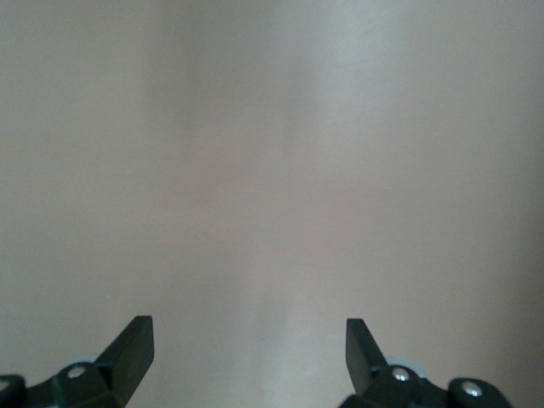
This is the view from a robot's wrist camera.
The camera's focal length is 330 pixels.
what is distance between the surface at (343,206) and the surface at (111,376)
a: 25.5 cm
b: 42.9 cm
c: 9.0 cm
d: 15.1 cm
a: 25.5 cm

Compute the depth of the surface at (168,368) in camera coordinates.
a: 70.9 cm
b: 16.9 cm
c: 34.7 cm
c: 34.7 cm

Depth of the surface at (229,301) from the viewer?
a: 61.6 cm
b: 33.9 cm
b: 33.9 cm

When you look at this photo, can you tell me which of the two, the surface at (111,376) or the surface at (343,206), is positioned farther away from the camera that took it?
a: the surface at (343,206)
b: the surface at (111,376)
a: the surface at (343,206)

